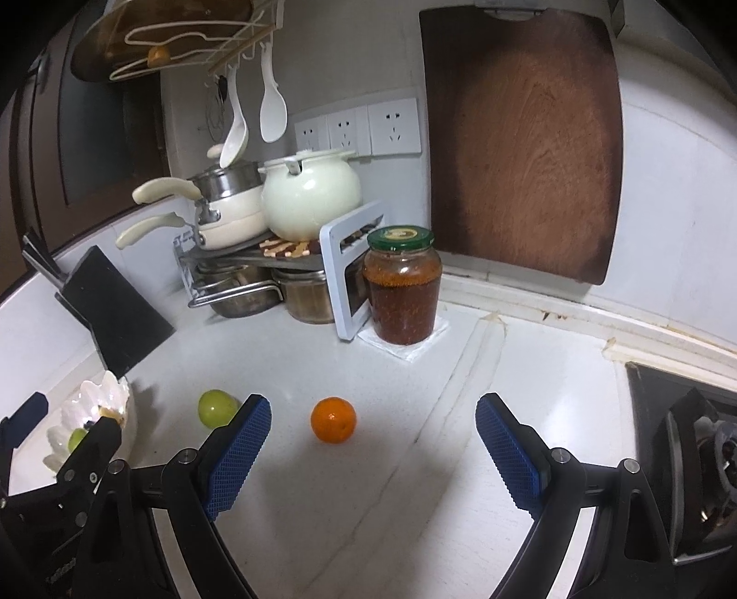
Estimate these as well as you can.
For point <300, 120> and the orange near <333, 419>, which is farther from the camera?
Point <300, 120>, it's more distant.
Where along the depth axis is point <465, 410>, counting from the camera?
0.285 m, roughly.
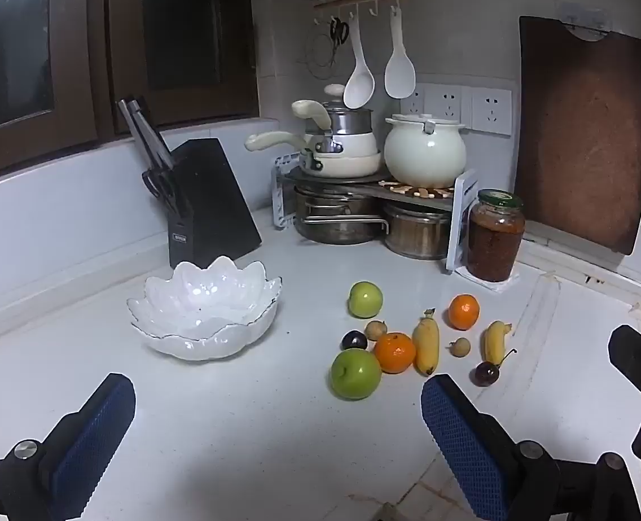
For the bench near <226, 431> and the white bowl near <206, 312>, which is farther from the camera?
The white bowl, it's more distant.
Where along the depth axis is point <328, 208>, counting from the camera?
0.673 m, roughly.
